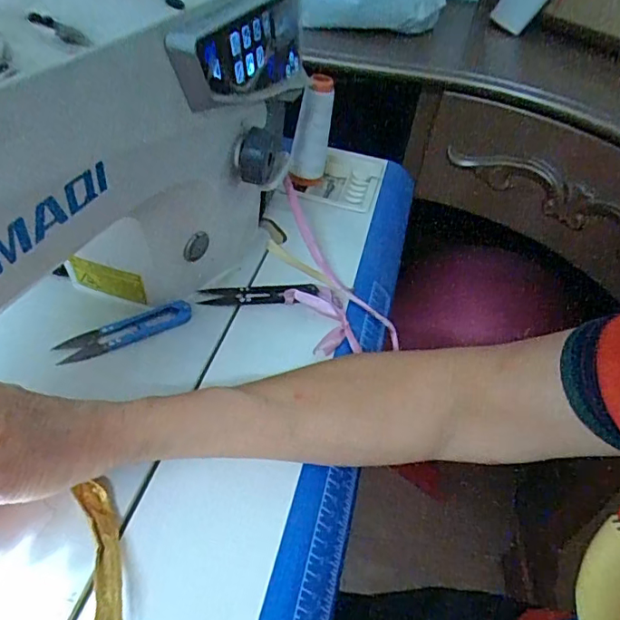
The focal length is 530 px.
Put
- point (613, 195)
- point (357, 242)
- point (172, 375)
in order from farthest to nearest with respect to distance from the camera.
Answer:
point (613, 195) → point (357, 242) → point (172, 375)

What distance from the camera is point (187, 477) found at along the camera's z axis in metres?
0.321

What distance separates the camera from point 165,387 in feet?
1.233

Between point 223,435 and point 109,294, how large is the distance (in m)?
0.180

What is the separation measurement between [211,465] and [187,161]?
0.192 metres

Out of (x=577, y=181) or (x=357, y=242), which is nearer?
(x=357, y=242)

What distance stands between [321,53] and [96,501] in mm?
617

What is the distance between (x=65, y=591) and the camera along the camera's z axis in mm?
271

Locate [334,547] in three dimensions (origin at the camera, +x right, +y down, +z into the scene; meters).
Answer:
(0.015, 0.145, 0.321)

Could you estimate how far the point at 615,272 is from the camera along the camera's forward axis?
0.756 metres

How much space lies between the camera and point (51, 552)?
0.283 m

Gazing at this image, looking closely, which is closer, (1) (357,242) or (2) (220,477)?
(2) (220,477)

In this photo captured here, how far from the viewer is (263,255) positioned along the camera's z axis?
1.613ft

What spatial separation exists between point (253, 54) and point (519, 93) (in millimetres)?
471

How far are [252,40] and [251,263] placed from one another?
0.608 ft

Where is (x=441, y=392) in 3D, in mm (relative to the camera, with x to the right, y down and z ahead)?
(82, 51, 328)

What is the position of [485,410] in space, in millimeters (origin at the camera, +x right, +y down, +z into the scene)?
(108, 62, 323)

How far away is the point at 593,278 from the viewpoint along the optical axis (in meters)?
0.776

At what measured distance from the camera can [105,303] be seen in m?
0.423

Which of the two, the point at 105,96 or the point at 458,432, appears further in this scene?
the point at 458,432

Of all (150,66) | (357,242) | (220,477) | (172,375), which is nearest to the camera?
(150,66)

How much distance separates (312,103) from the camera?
517mm

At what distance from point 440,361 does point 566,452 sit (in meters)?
0.091
